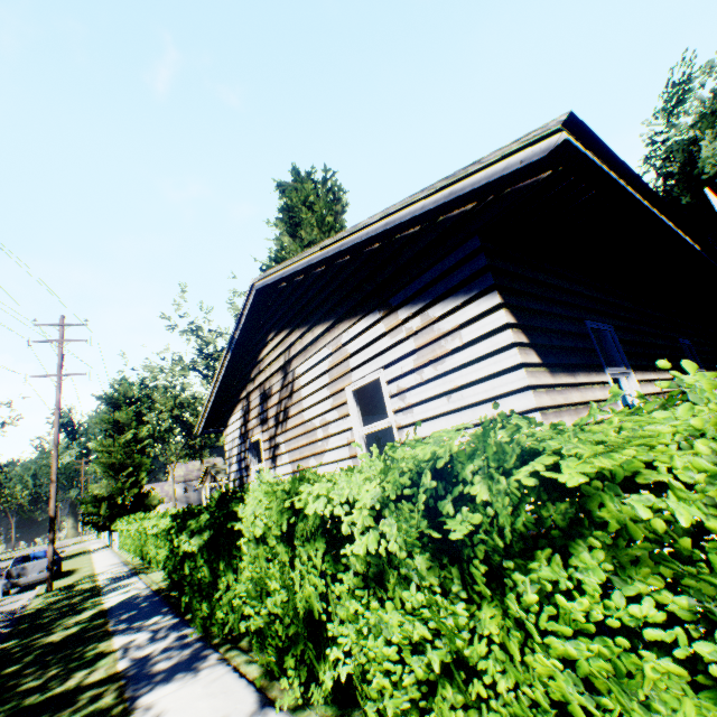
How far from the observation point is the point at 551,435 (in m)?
1.77

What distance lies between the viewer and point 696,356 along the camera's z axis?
28.0 feet

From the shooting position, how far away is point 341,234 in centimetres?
530

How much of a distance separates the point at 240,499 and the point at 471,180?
5354mm

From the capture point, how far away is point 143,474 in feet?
115

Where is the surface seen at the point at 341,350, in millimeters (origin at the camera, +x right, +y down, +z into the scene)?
(-307, -148, 6328)

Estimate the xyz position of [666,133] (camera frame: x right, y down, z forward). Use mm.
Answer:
(20614, -15057, 24031)

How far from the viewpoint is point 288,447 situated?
26.0 ft

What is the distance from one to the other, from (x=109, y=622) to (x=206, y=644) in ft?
13.9

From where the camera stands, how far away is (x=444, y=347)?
14.7ft

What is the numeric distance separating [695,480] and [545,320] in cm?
327

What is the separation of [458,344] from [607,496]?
115 inches

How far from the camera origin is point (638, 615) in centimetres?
145

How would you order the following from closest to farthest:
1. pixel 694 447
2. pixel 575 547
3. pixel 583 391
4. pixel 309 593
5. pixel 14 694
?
pixel 694 447 → pixel 575 547 → pixel 309 593 → pixel 583 391 → pixel 14 694

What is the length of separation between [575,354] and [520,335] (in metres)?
1.21

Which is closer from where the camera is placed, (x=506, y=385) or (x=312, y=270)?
(x=506, y=385)

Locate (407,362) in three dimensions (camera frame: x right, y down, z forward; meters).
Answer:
(0.68, 0.05, 5.01)

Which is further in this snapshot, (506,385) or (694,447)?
(506,385)

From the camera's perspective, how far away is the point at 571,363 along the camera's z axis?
4.38 metres

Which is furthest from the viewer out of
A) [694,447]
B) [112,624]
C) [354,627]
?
[112,624]

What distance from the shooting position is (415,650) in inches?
104

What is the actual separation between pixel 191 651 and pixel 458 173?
24.8 ft
